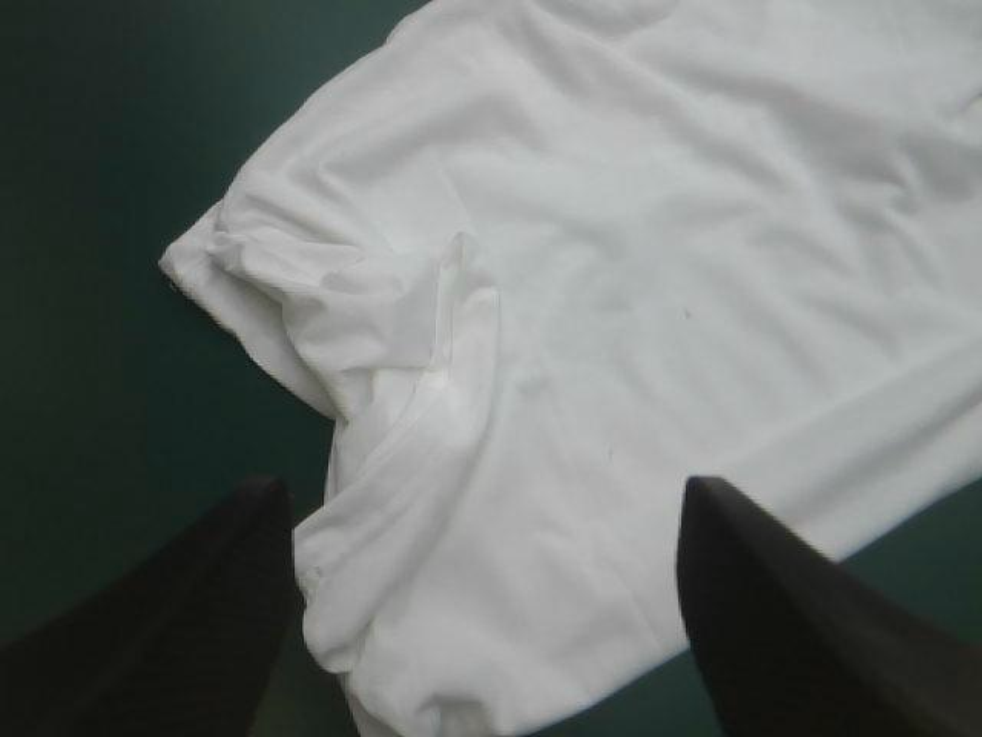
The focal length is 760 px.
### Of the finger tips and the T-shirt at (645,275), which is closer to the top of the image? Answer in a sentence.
The T-shirt at (645,275) is closer to the top edge than the finger tips.

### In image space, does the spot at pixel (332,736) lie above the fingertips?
No.

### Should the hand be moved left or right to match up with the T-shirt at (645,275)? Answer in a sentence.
To center on the T-shirt at (645,275), the arm must translate right.

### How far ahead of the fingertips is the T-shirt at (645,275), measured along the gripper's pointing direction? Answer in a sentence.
The approach-axis offset between the TCP and the T-shirt at (645,275) is 20.5 centimetres.

